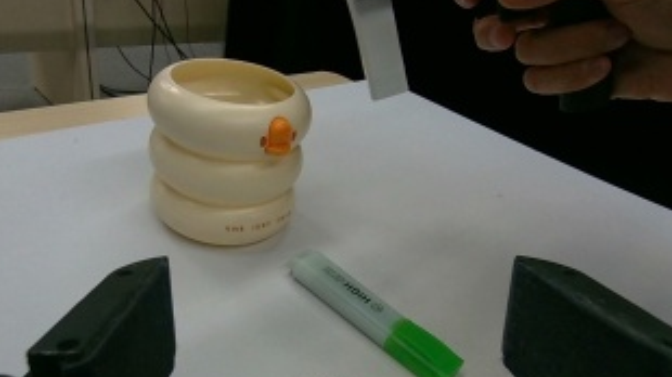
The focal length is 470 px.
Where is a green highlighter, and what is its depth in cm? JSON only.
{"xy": [410, 343], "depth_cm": 26.3}
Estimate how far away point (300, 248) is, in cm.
33.8
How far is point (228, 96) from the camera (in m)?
0.331
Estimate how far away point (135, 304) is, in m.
0.076
